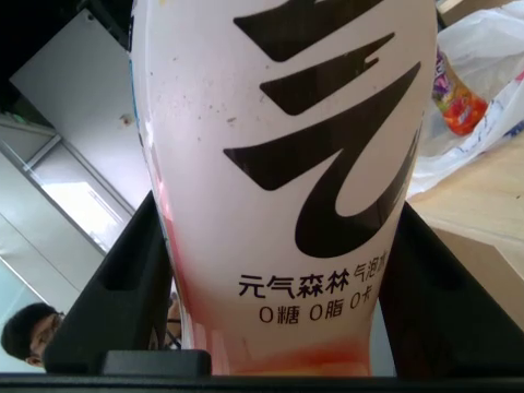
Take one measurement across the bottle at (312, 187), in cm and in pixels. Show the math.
True span: about 5.5 cm
Endpoints: (153, 187), (406, 187)
Span in the image = 406 - 153 = 253 px
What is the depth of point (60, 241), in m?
2.793
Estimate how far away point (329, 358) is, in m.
0.091
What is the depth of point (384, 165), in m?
0.070
